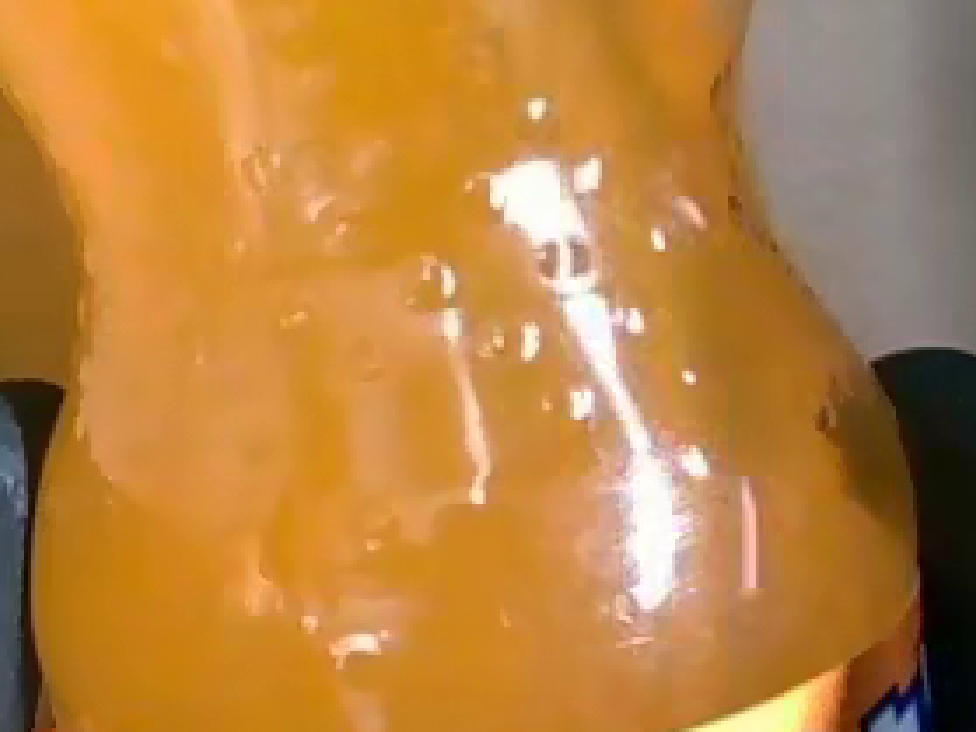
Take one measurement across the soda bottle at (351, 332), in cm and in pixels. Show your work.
Actual size ≈ 4.5 cm
Edges: (75, 372), (792, 270)
Size in pixels = √((792 - 75)² + (372 - 270)²) = 724 px
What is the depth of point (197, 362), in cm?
8.0
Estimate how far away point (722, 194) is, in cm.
8.3
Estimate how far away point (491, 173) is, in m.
0.077
